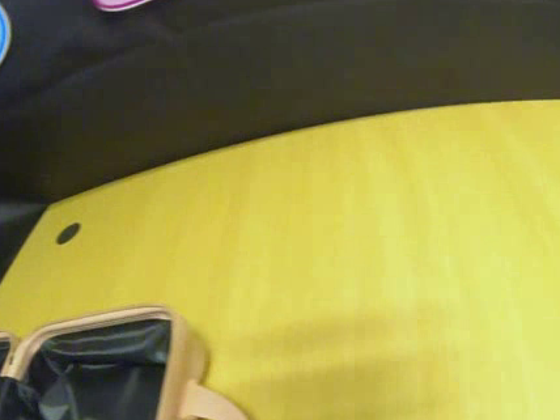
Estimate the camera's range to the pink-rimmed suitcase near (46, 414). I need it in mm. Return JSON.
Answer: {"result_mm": 351}
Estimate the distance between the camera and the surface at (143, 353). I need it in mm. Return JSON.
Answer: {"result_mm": 371}
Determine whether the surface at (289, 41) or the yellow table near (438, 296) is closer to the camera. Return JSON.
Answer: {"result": "yellow table near (438, 296)"}
